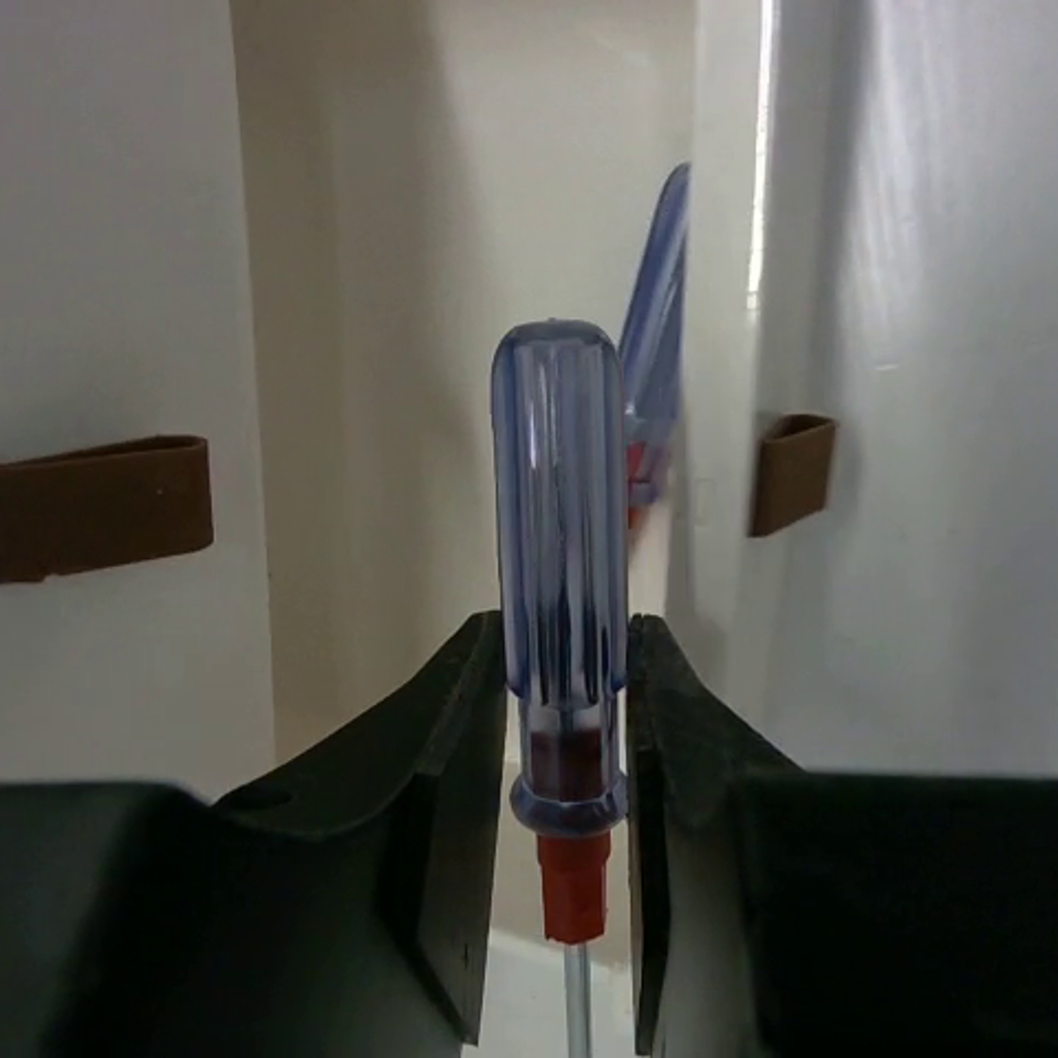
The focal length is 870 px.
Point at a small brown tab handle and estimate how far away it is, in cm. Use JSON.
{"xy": [115, 505], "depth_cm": 14.8}
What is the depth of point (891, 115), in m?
0.20
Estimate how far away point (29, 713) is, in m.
0.15
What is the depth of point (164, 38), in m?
0.15
